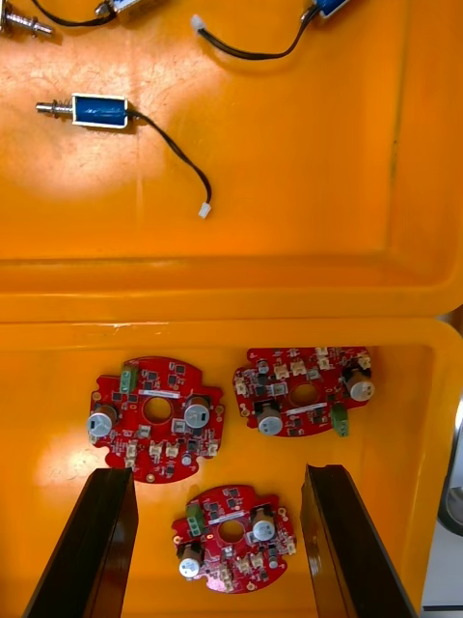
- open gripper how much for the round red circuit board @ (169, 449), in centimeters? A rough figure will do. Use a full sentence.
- From the image, the width of the round red circuit board @ (169, 449) is estimated at 9 cm.
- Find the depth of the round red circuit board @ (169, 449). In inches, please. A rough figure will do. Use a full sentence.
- The depth of the round red circuit board @ (169, 449) is 10 in.
